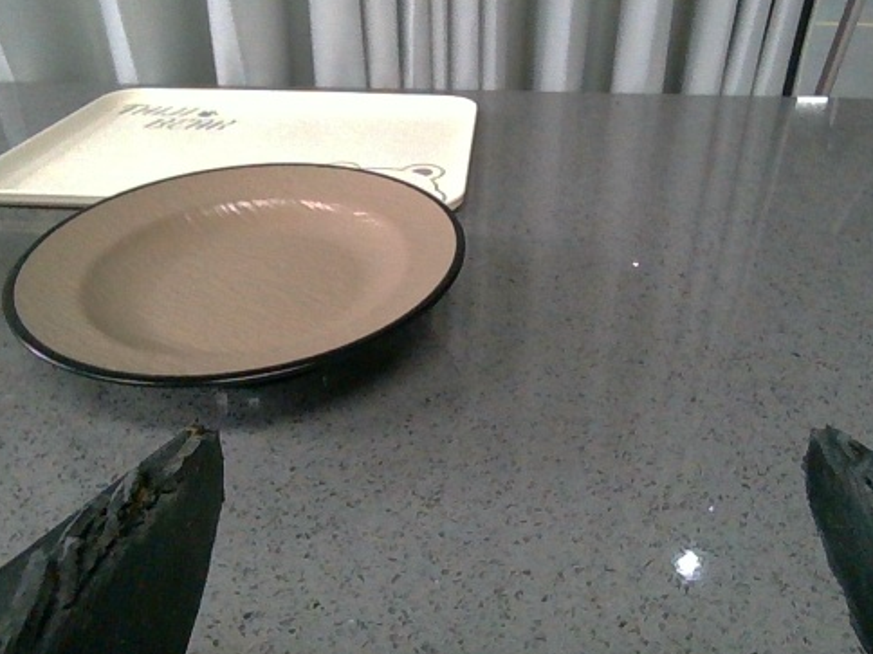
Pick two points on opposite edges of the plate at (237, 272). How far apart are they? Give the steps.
Actual span ≈ 21.6 cm
Opposite edges: (7, 284), (461, 264)
Span in pixels = √((461 − 7)² + (284 − 264)²) = 454 px
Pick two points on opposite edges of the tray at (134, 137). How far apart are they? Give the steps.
Actual span ≈ 38.0 cm
Opposite edges: (17, 147), (471, 147)
Span in pixels = 471 − 17 = 454 px
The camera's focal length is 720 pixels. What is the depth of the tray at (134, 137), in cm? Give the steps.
Distance = focal length × actual span ÷ span in pixels = 720 × 38.0 ÷ 454 = 60.3 cm
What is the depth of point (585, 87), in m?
0.806
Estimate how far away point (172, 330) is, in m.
0.352
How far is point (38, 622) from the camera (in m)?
0.063
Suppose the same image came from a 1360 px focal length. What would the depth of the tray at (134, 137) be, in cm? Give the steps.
Distance = focal length × actual span ÷ span in pixels = 1360 × 38.0 ÷ 454 = 113.8 cm
